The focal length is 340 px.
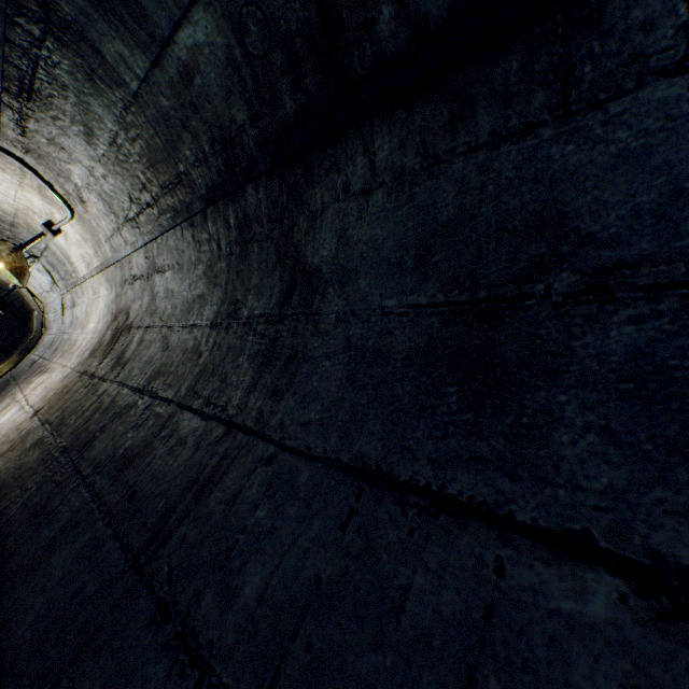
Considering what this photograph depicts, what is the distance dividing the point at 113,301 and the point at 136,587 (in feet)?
7.95

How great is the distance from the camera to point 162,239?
1806 millimetres

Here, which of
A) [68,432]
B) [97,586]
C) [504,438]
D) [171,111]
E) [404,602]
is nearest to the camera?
[404,602]

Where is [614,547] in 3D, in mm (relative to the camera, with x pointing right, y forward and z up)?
(271, 347, -204)

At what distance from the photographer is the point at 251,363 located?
1001 millimetres

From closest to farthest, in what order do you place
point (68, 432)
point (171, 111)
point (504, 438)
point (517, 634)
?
point (517, 634), point (504, 438), point (171, 111), point (68, 432)

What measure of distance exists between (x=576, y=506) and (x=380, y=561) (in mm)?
250

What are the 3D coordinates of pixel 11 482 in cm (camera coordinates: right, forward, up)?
(-142, 147, -59)

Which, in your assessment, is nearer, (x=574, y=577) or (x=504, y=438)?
(x=574, y=577)

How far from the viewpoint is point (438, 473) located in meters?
0.49

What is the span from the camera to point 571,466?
41cm

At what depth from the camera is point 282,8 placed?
0.85m

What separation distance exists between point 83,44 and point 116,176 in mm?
653

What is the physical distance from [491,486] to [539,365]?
18 cm

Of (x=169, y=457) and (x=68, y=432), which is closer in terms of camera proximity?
(x=169, y=457)

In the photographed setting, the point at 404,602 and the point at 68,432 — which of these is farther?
the point at 68,432

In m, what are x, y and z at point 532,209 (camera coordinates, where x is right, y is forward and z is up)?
(0.32, 0.58, 0.23)

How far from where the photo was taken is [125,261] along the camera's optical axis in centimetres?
229

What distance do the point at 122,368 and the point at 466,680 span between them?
6.30 feet

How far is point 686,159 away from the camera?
1.49 feet

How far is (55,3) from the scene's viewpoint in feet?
3.75

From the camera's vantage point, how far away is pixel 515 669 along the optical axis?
329 millimetres

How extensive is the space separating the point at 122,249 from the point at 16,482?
1.48 meters
